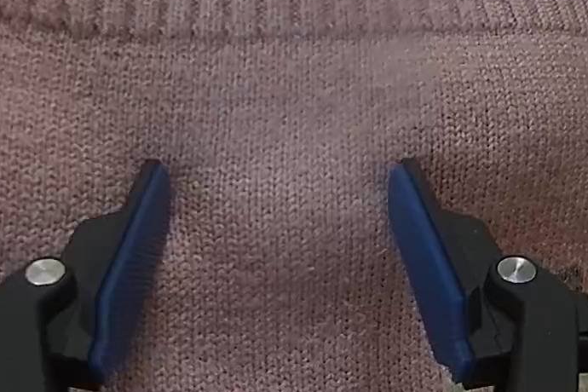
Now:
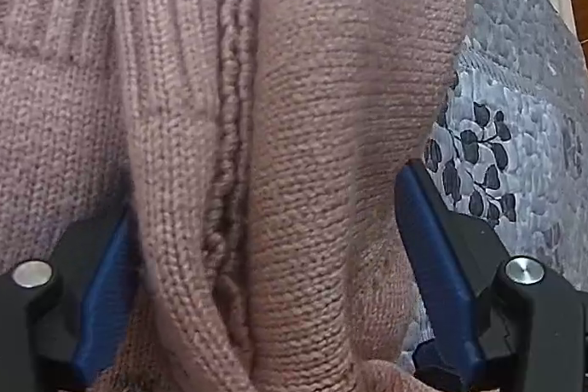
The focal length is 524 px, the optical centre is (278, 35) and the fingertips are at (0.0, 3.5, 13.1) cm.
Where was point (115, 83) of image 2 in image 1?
[519, 34]
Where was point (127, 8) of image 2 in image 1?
out of view
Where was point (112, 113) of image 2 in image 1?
[525, 56]
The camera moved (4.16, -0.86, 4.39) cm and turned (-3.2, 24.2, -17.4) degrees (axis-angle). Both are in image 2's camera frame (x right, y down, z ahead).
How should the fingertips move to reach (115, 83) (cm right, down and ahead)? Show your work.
In image 1: (519, 34)
Lens distortion: too large to triangulate
Depth by eye ≈ 11.7 cm
Right of the camera ≈ -3.8 cm
Down from the camera ≈ 1.1 cm
Offset = (right, down, depth) - fingertips = (-3.8, 1.1, 11.7) - (0.0, 3.5, 13.1) = (-3.8, -2.4, -1.4) cm
Between the fingers? no
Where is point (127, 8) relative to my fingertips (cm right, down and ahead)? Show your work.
In image 1: out of view, so can't triangulate
Depth by eye ≈ 11.3 cm
Right of the camera = (x - centre x) * depth / focal length = (127 - 278) * 11.3 / 524 = -3.3 cm
Down from the camera = (y - centre y) * depth / focal length = (8 - 35) * 11.3 / 524 = -0.6 cm
Offset = (right, down, depth) - fingertips = (-3.3, -0.6, 11.3) - (0.0, 3.5, 13.1) = (-3.3, -4.1, -1.8) cm
Between the fingers? no
